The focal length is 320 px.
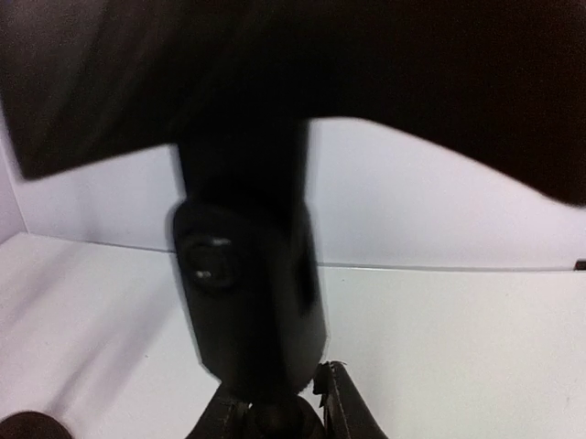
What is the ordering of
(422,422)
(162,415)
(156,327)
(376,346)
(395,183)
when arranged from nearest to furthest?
(422,422)
(162,415)
(376,346)
(156,327)
(395,183)

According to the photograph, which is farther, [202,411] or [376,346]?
[376,346]

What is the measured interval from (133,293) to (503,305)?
0.445 m

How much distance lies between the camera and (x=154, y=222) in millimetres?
475

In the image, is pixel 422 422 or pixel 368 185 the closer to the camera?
pixel 422 422

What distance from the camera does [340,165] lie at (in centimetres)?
36.7

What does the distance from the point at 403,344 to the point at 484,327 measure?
0.303 feet

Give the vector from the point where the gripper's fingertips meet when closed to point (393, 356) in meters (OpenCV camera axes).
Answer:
(0.096, 0.070, 0.160)

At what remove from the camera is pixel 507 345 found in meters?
0.236

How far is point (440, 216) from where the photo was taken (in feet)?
1.185

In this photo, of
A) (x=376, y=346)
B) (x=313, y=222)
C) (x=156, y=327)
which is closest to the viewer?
(x=376, y=346)

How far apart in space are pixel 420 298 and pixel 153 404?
0.288 metres

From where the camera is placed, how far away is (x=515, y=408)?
17.6 cm

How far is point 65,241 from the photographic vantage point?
513 millimetres

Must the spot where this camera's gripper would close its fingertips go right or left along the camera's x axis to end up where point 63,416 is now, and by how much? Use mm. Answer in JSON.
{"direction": "left", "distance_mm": 200}

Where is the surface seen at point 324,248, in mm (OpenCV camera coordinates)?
(51, 38, 421)

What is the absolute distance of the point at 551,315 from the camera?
0.253m

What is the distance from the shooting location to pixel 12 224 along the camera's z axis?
561 millimetres

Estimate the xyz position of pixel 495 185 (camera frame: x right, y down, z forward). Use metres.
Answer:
(0.256, -0.043, 0.326)

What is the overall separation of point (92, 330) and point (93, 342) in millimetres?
23

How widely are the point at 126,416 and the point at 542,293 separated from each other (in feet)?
1.501

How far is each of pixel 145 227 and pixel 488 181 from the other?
1.663 feet

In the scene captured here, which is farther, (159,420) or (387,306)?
(387,306)

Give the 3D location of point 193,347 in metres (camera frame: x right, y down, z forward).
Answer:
(-0.091, 0.125, 0.283)

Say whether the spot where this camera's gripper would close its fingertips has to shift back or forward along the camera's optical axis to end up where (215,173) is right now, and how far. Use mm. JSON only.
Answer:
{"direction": "back", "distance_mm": 50}

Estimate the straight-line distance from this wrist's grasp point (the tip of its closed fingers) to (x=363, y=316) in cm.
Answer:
23.1

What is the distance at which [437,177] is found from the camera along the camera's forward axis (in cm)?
34.3
